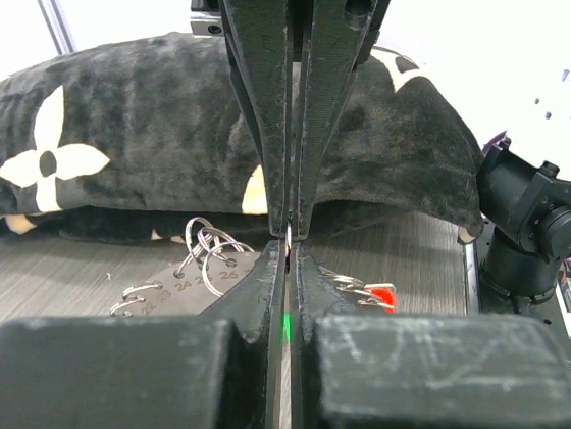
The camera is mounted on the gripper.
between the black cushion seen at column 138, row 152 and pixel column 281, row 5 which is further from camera the black cushion seen at column 138, row 152
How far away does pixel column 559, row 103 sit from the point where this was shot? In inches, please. ~11.4 in
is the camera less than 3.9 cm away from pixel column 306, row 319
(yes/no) no
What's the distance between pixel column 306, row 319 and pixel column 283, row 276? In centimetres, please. ~3.3 cm
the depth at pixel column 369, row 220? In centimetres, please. ~42.6 cm
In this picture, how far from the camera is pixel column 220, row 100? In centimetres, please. ~40.5 cm
